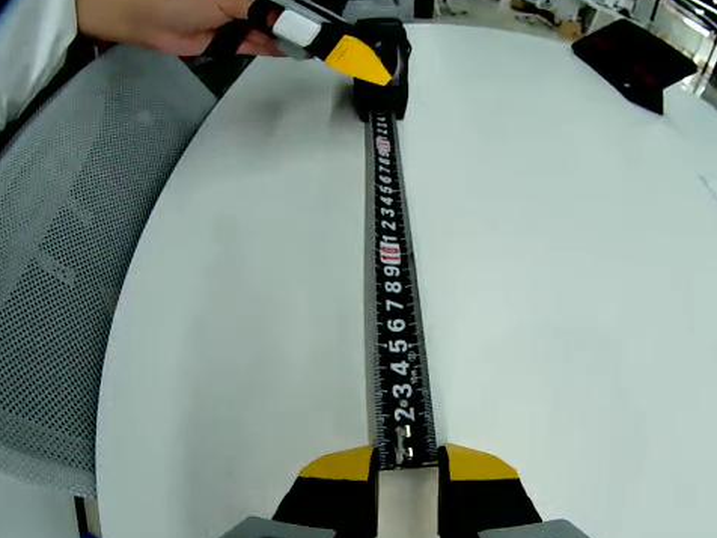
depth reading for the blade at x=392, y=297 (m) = 0.152
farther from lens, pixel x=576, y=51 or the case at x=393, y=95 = pixel x=576, y=51
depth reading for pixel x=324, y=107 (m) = 0.282
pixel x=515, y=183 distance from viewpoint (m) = 0.200
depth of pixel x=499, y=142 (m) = 0.227
